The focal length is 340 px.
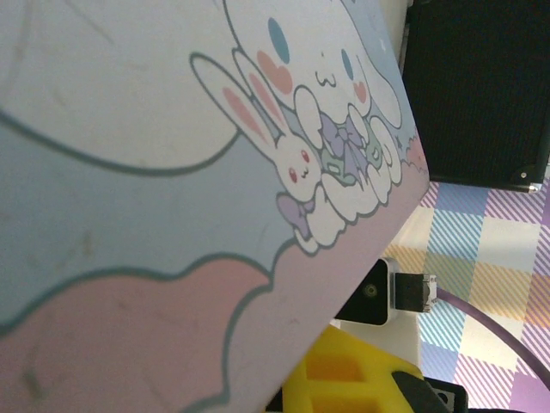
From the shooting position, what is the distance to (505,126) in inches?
18.37

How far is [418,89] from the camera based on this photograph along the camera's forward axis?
52.4cm

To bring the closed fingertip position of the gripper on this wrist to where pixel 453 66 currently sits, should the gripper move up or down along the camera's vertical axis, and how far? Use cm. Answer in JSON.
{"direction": "up", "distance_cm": 24.4}

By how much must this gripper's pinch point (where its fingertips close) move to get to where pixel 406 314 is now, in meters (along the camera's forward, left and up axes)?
(0.119, -0.085, -0.032)

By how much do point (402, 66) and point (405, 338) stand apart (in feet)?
1.539

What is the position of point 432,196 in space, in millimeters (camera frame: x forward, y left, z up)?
(694, -336, 23)

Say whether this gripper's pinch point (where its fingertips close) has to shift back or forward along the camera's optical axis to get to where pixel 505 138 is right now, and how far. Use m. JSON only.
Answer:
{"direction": "forward", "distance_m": 0.375}

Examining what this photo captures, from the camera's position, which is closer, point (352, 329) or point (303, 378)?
point (303, 378)

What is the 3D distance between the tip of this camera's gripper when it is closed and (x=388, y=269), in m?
0.137

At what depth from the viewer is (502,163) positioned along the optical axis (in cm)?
47.1

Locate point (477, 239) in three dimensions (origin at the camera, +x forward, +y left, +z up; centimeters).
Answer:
(64.6, -40.0, -6.2)

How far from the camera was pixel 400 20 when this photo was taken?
510 millimetres

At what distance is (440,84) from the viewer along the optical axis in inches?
19.94

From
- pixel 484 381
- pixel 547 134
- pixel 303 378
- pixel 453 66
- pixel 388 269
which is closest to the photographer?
pixel 303 378

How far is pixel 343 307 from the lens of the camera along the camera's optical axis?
8.72 inches

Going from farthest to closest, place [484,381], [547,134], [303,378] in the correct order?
[484,381] > [547,134] > [303,378]

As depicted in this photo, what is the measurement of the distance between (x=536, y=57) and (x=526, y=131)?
0.316ft

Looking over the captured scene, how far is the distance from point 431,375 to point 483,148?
0.445 metres

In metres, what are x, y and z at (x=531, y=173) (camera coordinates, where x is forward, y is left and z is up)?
(0.454, -0.355, 0.047)

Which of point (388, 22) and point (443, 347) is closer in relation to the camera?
point (388, 22)

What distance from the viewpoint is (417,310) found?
20.4 cm

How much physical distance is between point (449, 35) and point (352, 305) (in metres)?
0.474

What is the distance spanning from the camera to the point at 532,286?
0.595 metres

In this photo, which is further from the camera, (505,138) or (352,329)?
(505,138)

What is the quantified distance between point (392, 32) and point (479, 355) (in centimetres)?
58.3

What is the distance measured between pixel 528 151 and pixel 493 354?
1.253ft

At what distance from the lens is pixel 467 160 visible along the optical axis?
1.619ft
